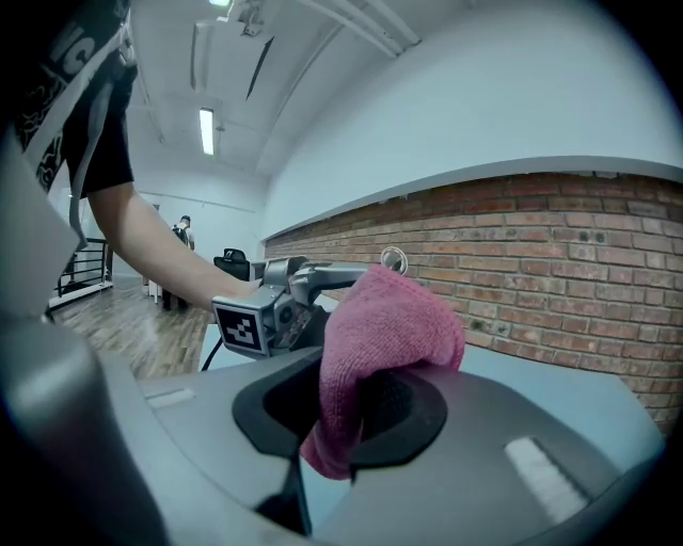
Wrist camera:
estimated depth of the cloth @ x=377, y=347 - 0.07 m
point x=199, y=244 ↔ the cloth @ x=377, y=347 distance - 4.48 m
range to point x=276, y=167 - 3.36 m
spatial distance point x=276, y=167 to point x=247, y=334 - 4.34 m
estimated depth of point x=215, y=142 - 2.19 m
point x=355, y=132 observed depth - 1.03 m
